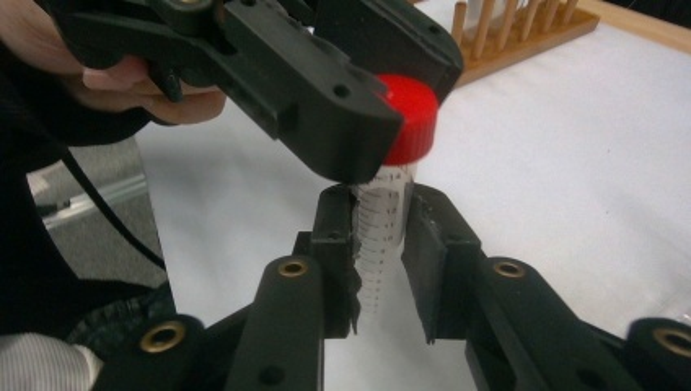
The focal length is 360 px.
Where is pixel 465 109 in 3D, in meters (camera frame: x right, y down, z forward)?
(0.107, -0.076, 0.316)

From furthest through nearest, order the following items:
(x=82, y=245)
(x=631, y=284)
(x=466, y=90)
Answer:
(x=82, y=245), (x=466, y=90), (x=631, y=284)

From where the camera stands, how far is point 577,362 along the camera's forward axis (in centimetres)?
4.7

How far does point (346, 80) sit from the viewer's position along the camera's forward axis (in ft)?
0.27

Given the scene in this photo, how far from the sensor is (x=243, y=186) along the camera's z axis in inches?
10.88

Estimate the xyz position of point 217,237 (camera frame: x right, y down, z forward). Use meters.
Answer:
(-0.089, 0.029, 0.247)

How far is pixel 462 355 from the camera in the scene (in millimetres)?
184

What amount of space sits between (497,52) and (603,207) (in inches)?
7.25

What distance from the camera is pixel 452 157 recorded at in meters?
0.28

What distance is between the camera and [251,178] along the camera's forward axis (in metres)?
0.28

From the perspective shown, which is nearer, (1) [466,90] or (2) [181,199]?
(2) [181,199]

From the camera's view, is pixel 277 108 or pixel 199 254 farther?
pixel 199 254

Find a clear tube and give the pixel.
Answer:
[383, 237]

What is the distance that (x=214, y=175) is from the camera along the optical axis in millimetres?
288

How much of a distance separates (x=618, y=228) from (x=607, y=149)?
78 mm

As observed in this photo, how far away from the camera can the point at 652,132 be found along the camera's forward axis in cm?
27.8

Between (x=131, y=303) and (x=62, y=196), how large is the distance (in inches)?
46.17

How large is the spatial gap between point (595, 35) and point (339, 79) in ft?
1.41
